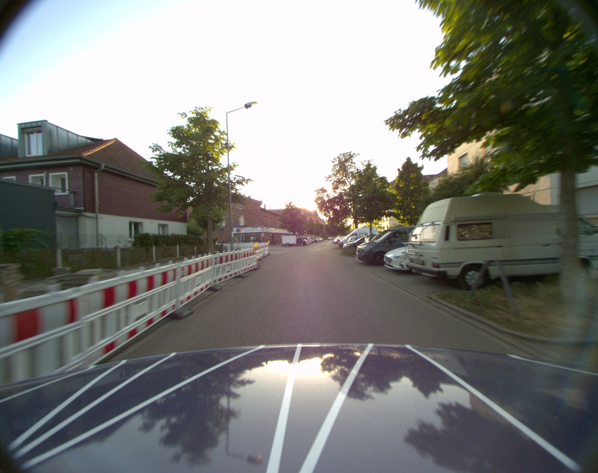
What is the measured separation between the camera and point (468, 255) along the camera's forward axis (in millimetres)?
5278

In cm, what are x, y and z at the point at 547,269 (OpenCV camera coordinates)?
(614, 75, 521)

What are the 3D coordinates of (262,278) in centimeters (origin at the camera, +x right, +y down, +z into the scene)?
(-158, 168, 887)

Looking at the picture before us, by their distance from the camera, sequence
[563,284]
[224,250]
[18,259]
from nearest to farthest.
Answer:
[563,284]
[18,259]
[224,250]

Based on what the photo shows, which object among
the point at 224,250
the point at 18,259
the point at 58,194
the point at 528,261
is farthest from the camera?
the point at 224,250

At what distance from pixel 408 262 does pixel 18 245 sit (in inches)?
535

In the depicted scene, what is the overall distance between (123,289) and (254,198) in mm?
40938

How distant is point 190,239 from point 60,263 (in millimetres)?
9667

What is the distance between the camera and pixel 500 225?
17.8 feet

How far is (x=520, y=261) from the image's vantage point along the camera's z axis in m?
5.22

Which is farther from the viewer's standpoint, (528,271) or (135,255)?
(135,255)

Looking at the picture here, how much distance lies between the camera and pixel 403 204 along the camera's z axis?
26.2m

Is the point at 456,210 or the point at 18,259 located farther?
the point at 18,259

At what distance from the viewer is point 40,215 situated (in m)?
10.0

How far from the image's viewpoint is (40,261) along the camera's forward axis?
25.7 ft

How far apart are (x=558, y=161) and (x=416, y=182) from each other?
24.5 metres

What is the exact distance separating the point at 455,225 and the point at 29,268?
13858 mm

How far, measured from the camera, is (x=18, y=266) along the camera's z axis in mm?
7213

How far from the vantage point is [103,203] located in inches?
492

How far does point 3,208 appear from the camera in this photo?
887 cm

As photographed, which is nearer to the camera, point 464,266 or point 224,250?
point 464,266

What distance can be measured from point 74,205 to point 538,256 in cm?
1951

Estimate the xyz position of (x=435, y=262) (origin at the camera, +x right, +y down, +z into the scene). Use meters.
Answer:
(3.53, 0.62, 5.48)
